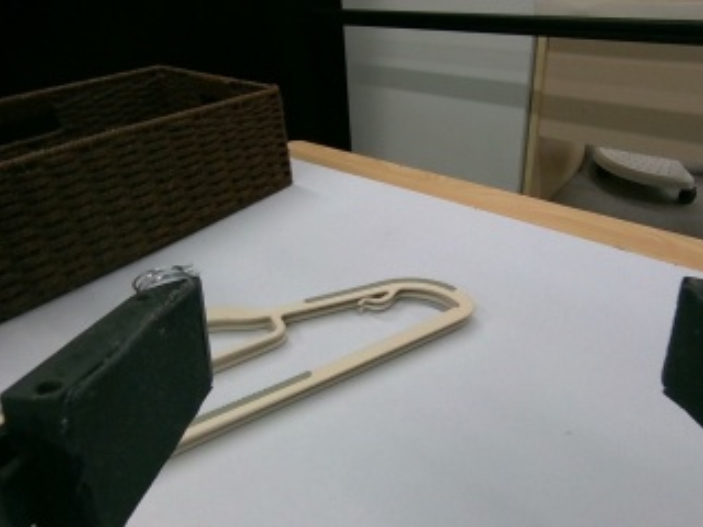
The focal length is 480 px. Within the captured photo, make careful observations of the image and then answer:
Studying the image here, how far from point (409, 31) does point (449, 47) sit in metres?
0.15

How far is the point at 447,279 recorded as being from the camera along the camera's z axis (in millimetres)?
409

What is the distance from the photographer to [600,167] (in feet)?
6.33

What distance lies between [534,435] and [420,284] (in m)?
0.16

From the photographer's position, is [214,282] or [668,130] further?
[668,130]

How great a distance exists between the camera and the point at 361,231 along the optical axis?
0.49 m

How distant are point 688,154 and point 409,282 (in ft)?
4.06

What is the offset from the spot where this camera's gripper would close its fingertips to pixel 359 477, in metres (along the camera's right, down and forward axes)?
(-0.014, 0.113, 0.154)

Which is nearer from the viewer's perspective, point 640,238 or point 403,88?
point 640,238

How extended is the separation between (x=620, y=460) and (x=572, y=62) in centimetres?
135.2

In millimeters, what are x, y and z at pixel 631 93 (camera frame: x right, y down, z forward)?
(773, -471, 1248)

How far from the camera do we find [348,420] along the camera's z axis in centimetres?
29.8

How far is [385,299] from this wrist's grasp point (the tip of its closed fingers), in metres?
0.28

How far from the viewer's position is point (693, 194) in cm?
159.8

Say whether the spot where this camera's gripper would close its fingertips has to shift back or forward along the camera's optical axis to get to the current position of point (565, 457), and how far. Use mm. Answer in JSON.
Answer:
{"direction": "forward", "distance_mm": 147}

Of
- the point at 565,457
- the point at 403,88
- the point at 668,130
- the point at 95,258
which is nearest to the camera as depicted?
the point at 565,457

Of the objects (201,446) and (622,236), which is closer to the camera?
(201,446)

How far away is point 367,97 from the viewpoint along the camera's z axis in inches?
68.74

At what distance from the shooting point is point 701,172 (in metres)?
1.77

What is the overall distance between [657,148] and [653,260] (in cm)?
109.9

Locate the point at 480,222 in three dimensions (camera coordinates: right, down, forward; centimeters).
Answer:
(13.3, -4.2, 48.4)

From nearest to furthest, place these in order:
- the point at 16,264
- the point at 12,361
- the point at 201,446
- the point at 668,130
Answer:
the point at 201,446 → the point at 12,361 → the point at 16,264 → the point at 668,130

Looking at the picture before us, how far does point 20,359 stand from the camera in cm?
38.1

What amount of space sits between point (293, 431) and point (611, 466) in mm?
184

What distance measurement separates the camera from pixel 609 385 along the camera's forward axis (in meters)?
0.29

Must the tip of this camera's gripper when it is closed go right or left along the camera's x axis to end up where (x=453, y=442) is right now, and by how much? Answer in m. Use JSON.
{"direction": "right", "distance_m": 0.042}

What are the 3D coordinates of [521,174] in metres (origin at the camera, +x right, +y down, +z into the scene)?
(0.566, -0.295, 1.541)
